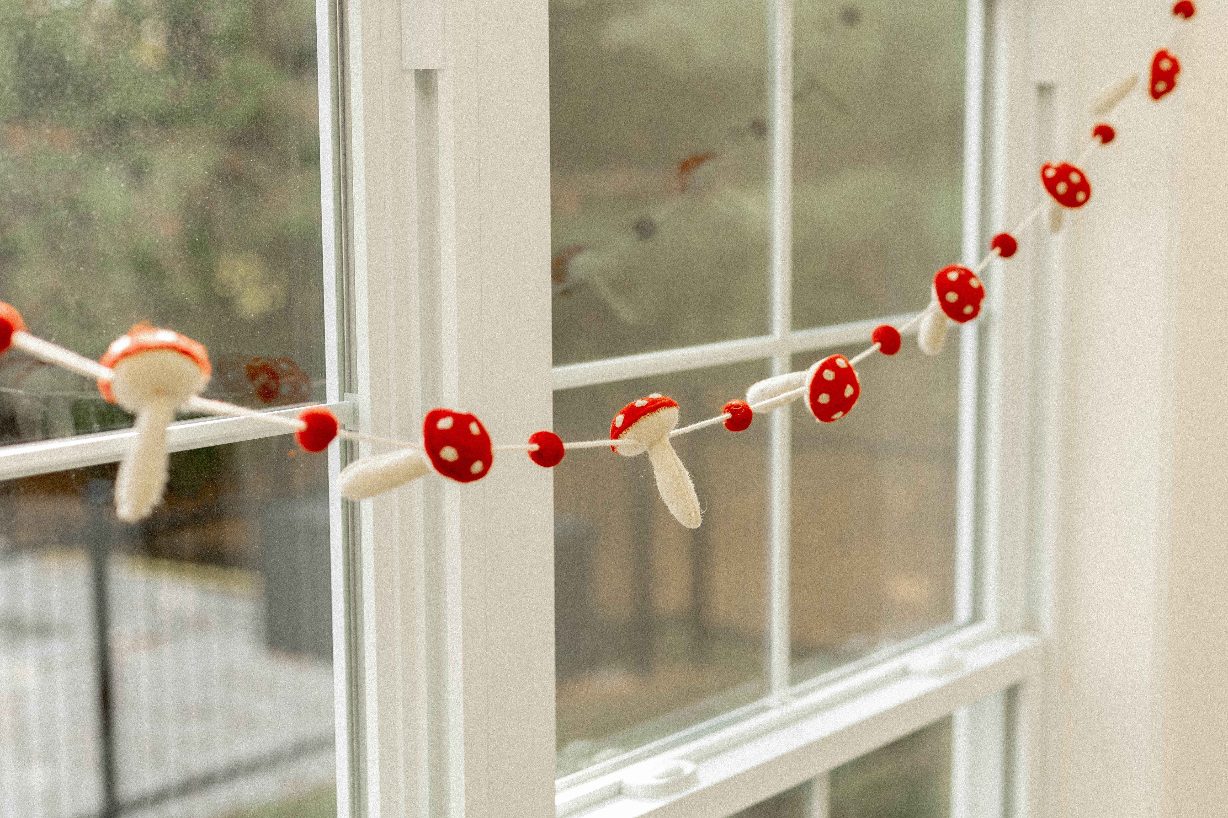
The red felt mushroom at 152,404 lies at roughly 69 cm from the camera.
Measured across, the red mushroom cap at 152,342 comes to 4 cm.
Seen from the camera, the red mushroom cap at 152,342 lies at a depth of 69 cm.
The true width of the red felt mushroom at 152,404 is 3 cm.
The estimated length of the red felt mushroom at 152,404 is 7 cm.
